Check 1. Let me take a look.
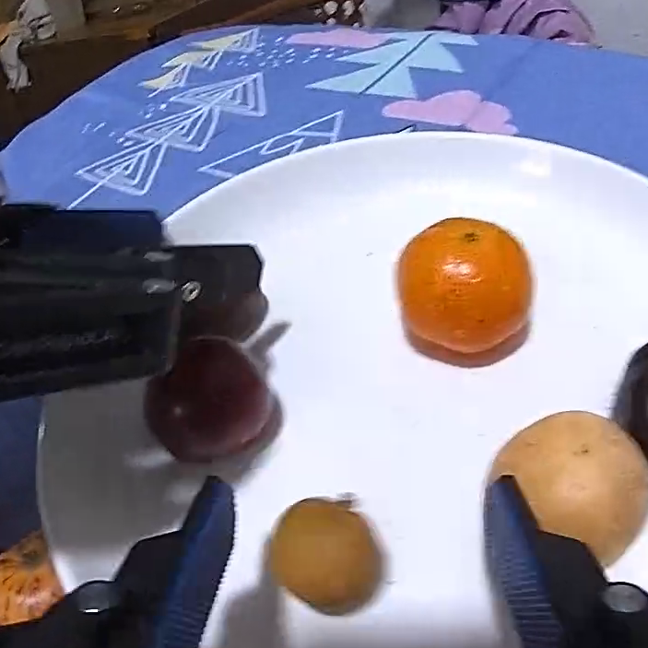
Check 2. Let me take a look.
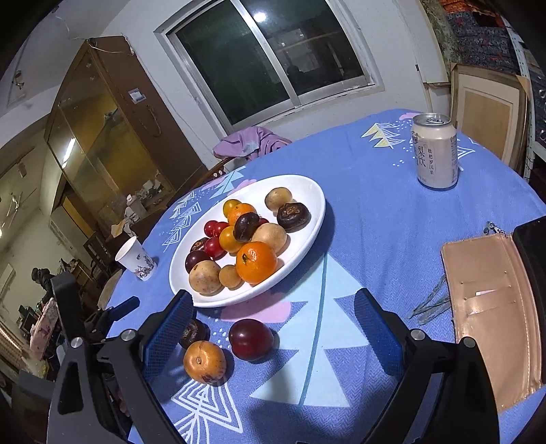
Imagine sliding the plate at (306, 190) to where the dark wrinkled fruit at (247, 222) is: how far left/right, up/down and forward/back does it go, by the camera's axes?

Left 7.9 cm / down 5.1 cm / back 5.4 cm.

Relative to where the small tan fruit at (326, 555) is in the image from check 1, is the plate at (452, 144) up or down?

Up.

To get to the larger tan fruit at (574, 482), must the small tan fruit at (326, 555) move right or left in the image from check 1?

Right.

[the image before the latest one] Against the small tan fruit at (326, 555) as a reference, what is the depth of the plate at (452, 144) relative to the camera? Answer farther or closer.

Farther.

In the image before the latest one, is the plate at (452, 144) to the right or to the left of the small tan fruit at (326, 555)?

Right.

